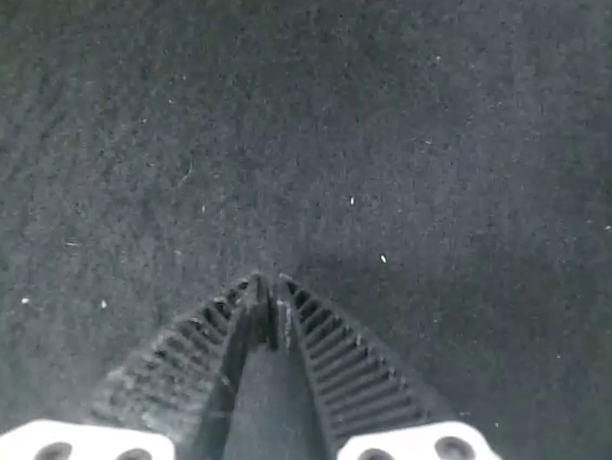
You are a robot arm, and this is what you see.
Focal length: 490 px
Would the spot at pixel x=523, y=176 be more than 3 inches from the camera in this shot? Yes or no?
Yes.
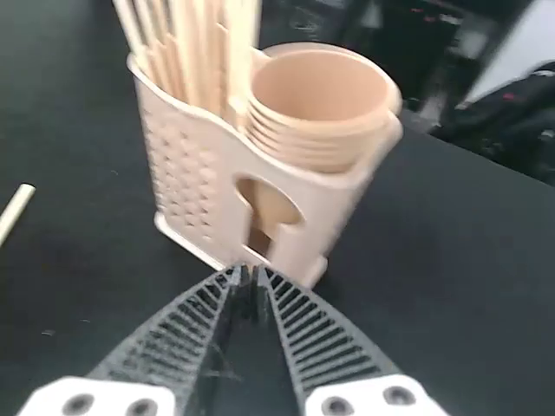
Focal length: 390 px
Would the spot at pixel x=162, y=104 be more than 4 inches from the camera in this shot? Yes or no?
Yes.
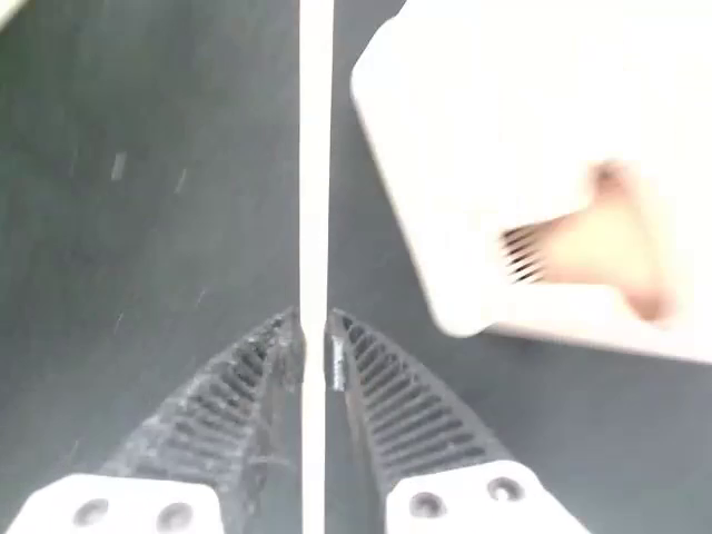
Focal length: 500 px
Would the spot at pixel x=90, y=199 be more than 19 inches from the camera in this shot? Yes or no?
No.
